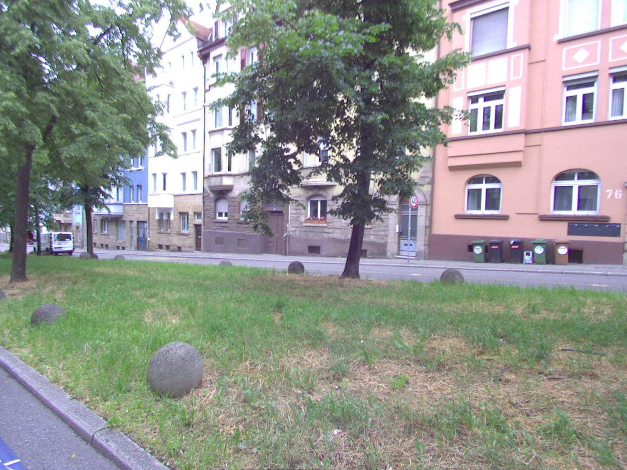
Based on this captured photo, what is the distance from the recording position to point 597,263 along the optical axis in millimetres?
14486

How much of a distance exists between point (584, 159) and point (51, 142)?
17.6m

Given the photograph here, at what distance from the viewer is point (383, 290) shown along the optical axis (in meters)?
7.43

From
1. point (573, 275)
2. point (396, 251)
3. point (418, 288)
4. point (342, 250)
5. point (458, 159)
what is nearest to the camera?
point (418, 288)

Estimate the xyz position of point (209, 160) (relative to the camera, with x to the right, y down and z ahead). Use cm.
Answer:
(-765, -529, 2820)

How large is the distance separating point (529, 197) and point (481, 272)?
428 cm

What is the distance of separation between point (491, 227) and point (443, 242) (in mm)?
2089

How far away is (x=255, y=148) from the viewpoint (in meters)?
8.18

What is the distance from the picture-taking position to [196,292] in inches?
296

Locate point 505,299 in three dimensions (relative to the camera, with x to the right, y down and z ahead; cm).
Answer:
(297, 97, 627)

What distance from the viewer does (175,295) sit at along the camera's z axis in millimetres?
7609

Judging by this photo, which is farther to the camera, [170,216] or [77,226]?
[77,226]

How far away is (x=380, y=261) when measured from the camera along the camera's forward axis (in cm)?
1862

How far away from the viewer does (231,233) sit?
90.0 ft

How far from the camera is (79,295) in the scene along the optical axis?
319 inches

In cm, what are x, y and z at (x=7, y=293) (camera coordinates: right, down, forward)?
(-747, 140, 911)

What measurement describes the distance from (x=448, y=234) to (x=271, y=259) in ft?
31.8

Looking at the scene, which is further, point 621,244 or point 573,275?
point 621,244

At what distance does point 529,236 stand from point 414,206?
4.47 m

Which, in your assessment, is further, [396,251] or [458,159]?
[396,251]

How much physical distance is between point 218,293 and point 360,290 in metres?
2.65

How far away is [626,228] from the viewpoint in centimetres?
1415

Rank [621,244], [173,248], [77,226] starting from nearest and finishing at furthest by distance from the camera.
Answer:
1. [621,244]
2. [173,248]
3. [77,226]
